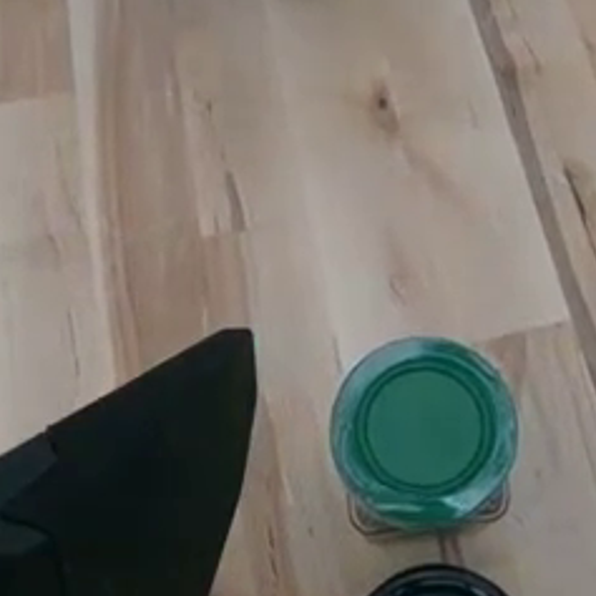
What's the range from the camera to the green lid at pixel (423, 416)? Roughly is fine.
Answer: Looks like 20 centimeters.
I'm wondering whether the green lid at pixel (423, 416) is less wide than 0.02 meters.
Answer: no
